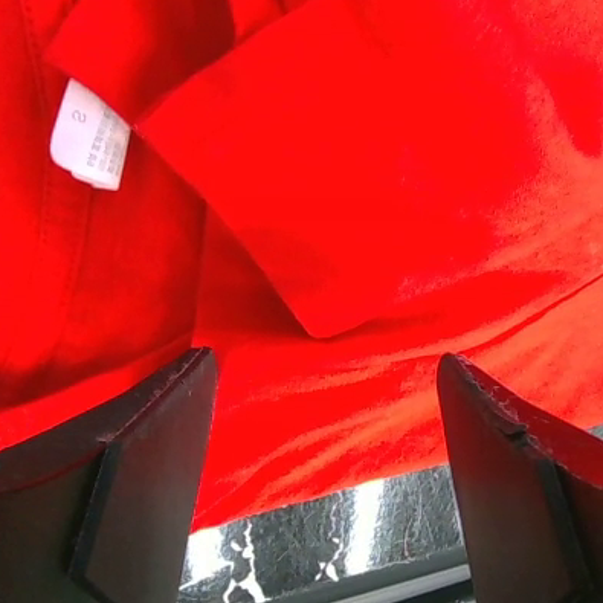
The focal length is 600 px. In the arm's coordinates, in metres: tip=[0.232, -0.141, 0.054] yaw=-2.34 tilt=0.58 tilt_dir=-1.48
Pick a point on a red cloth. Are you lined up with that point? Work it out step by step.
Red cloth: at (481, 162)
Going straight down, the gripper lands at: (284, 317)
Offset right in the image ≈ 0.052 m
Offset up in the image ≈ 0.045 m
Image right, in the arm's axes = (cos(yaw), sin(yaw)) = (cos(-2.34), sin(-2.34)) = (-0.696, -0.718)
Image up, in the arm's axes = (-sin(yaw), cos(yaw)) = (0.718, -0.696)
Move = offset right × image right + offset up × image up = 0.052 × (-0.696, -0.718) + 0.045 × (0.718, -0.696) = (-0.004, -0.069) m
New position = tip + move = (0.232, -0.141) + (-0.004, -0.069) = (0.228, -0.210) m
Distance to move = √((-0.004)² + (-0.069)²) = 0.069 m
Lined up (within 0.02 m)? 0.069 ≥ 0.02, so no
